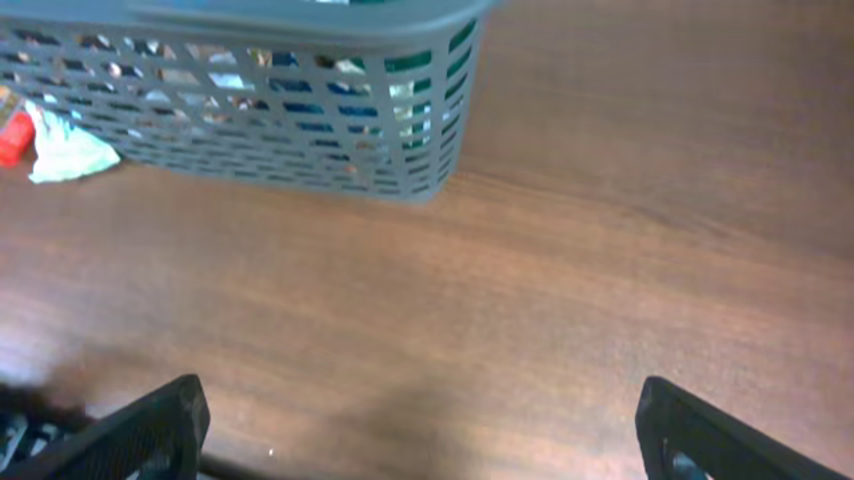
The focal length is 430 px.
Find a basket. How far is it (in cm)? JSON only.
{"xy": [300, 94], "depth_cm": 25.8}
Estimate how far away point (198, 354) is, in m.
0.414
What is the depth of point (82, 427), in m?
0.398
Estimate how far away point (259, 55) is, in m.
0.239
